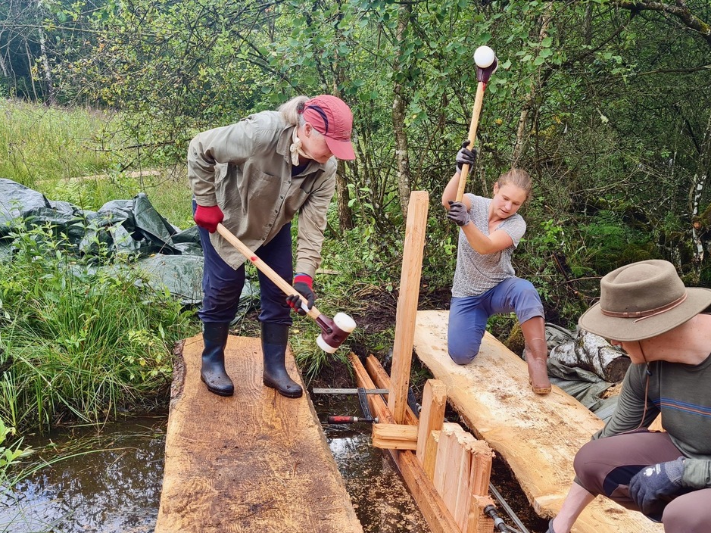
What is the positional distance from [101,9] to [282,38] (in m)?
1.73

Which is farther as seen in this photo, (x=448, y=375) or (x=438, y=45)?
(x=438, y=45)

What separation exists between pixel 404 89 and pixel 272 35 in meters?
2.65

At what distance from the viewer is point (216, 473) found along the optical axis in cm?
275

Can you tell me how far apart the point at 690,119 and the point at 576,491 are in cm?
588

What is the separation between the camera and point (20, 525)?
9.84 feet

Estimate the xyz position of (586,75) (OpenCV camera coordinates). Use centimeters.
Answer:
(212, -175, 543)

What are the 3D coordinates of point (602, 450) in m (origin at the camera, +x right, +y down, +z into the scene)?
(0.94, 0.70, 2.18)

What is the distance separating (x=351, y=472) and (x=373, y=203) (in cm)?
297

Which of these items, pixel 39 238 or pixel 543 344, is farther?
pixel 39 238

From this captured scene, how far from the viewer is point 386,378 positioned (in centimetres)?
421

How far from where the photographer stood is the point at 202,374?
3.61m

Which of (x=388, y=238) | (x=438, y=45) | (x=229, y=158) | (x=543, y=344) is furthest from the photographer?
(x=388, y=238)

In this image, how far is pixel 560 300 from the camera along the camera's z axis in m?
5.57

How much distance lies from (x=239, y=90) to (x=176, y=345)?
11.0 ft

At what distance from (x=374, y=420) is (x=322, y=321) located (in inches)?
43.5

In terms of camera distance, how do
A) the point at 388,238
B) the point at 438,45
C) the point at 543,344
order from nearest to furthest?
the point at 543,344
the point at 438,45
the point at 388,238

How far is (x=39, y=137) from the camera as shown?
333 inches

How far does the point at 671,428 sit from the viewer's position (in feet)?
6.90

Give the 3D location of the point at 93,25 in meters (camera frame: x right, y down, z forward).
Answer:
(-2.56, -2.36, 6.10)

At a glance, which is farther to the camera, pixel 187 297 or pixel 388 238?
pixel 388 238

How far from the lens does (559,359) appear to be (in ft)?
14.4

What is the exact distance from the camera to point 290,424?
10.6ft
